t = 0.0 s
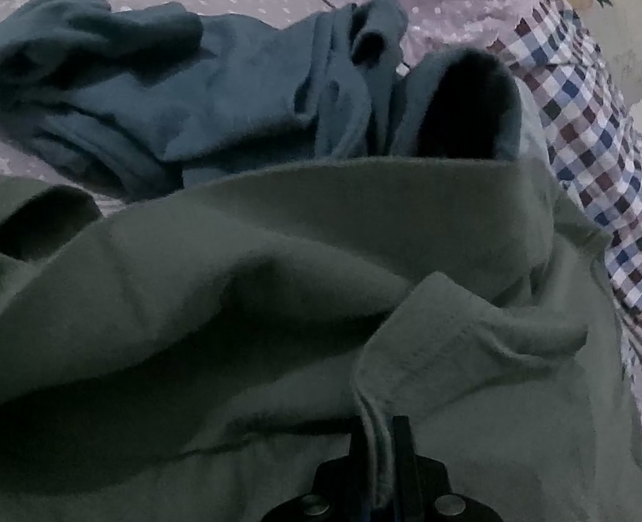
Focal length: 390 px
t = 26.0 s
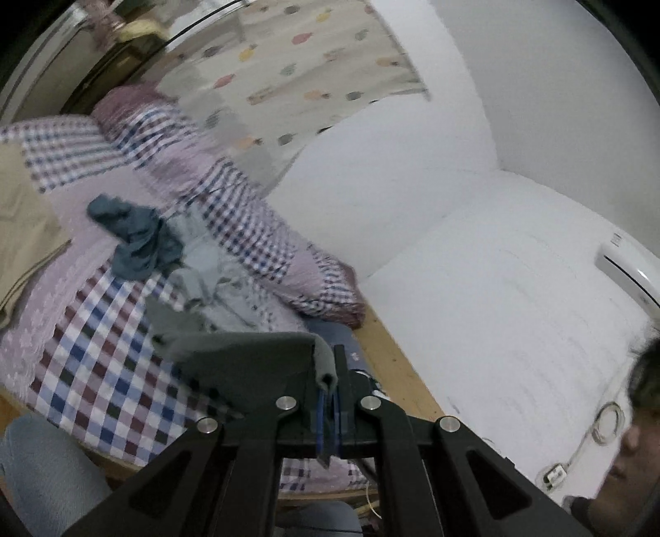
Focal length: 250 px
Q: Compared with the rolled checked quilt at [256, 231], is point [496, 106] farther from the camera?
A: Yes
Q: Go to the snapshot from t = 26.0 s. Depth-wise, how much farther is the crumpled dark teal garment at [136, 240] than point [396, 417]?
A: Close to 44.6 centimetres.
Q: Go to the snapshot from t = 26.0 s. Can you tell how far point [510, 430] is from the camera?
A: The depth is 85.3 centimetres.
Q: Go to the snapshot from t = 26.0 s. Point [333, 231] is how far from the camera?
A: Maybe 178.1 centimetres.
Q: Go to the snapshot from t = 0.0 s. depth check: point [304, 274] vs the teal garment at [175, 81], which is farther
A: It would be the teal garment at [175, 81].
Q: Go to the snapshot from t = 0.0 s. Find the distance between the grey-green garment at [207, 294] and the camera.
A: 7.5 centimetres or so.
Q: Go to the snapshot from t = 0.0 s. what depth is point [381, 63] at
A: Close to 11.2 centimetres.
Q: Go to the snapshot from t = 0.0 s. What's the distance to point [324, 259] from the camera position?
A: Point [324, 259] sits about 9.4 centimetres away.
